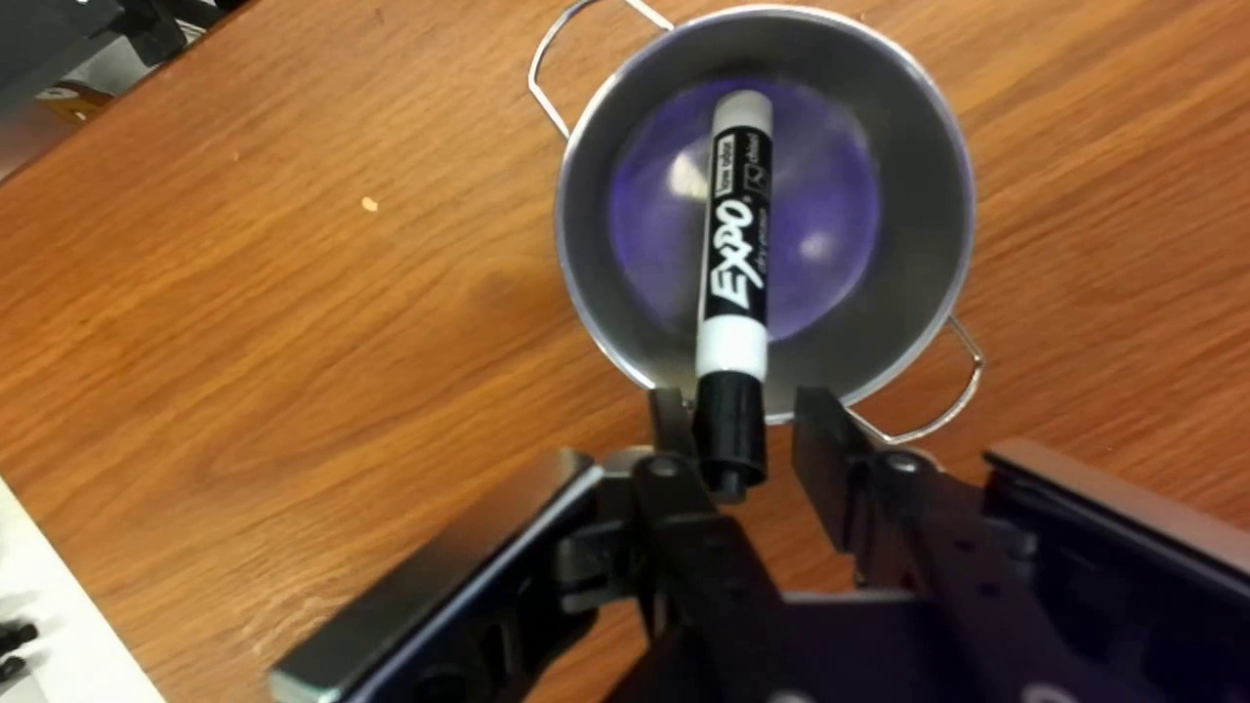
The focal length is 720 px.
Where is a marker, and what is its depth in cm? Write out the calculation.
Location: (730, 352)
Edge pixels: (700, 295), (766, 296)
Size in the image = √((766 − 700)² + (296 − 295)²) = 66 px
Actual size ≈ 1.6 cm
Depth = focal length × actual size / size in the image = 720 × 1.6 / 66 = 17.5 cm
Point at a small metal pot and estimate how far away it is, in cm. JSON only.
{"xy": [874, 191], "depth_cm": 20.8}
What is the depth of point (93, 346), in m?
0.269
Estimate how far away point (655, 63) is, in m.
0.168
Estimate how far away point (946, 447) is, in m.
0.250
